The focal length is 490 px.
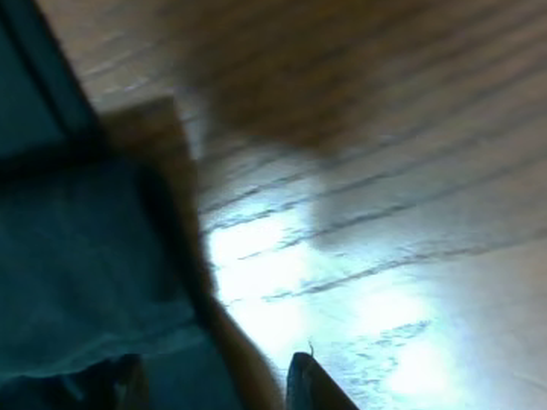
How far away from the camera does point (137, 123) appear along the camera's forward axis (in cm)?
10.8

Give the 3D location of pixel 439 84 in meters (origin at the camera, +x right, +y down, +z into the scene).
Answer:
(0.032, -0.024, 0.101)

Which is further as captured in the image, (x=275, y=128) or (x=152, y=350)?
(x=152, y=350)

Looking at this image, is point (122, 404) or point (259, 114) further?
point (259, 114)

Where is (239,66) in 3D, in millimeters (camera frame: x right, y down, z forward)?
(-7, -28, 101)

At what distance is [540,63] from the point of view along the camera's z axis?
98 millimetres

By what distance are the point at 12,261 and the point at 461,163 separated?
10.8cm

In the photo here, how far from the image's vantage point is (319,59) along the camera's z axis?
0.100 meters

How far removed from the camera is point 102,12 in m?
0.098

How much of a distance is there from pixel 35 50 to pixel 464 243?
10.3 cm

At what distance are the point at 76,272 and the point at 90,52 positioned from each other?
5.4 cm

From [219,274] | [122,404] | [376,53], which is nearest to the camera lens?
[122,404]

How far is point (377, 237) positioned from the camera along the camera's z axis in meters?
0.115

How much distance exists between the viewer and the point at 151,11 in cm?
9.8

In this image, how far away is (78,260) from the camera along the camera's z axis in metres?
0.118

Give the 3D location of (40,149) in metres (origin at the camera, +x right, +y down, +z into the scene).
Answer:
(-0.055, -0.013, 0.110)

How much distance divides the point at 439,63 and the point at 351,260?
47 mm

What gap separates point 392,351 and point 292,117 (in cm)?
6.6

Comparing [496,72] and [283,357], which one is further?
[283,357]

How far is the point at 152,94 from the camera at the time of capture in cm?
10.5

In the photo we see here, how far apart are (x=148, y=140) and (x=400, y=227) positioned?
0.196 ft

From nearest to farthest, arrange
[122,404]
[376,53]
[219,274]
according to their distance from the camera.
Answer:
1. [122,404]
2. [376,53]
3. [219,274]

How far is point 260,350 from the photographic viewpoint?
13.2cm
